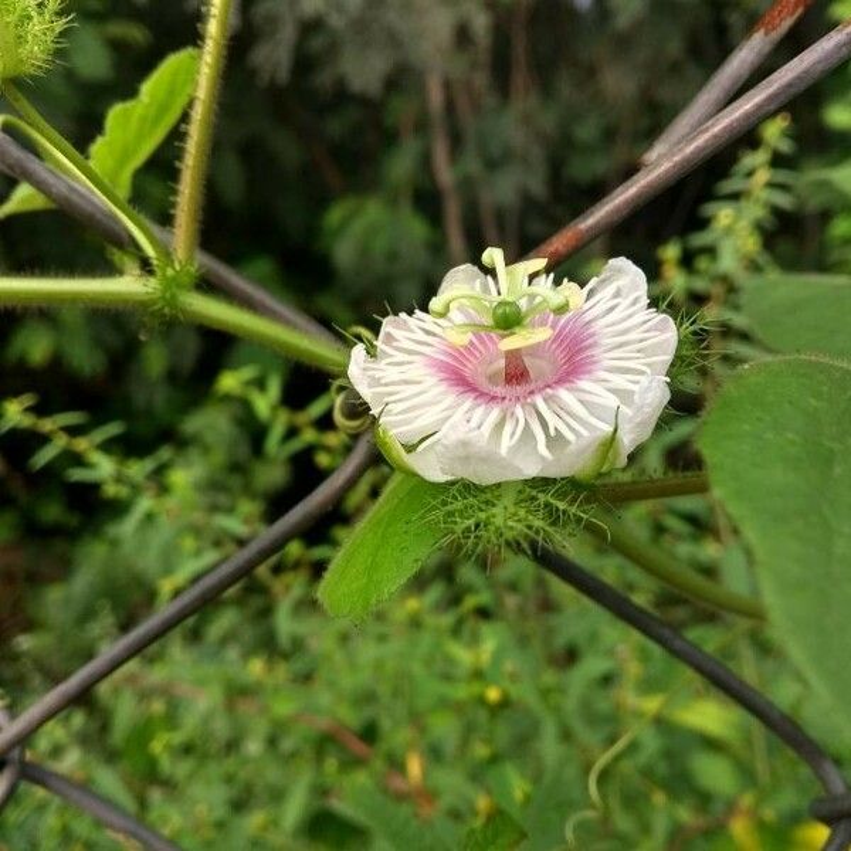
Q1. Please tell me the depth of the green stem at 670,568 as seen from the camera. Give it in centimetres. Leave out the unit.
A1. 24.6

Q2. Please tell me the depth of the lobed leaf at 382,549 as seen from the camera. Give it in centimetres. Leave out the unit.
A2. 20.0

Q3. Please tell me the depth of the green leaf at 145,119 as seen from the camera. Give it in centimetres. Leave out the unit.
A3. 26.1

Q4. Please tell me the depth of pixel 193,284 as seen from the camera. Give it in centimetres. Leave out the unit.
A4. 23.4

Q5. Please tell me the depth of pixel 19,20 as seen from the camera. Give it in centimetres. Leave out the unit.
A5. 21.1

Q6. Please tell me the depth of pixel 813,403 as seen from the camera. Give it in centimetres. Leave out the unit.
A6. 18.3

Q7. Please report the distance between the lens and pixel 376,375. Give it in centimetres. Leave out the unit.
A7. 20.8

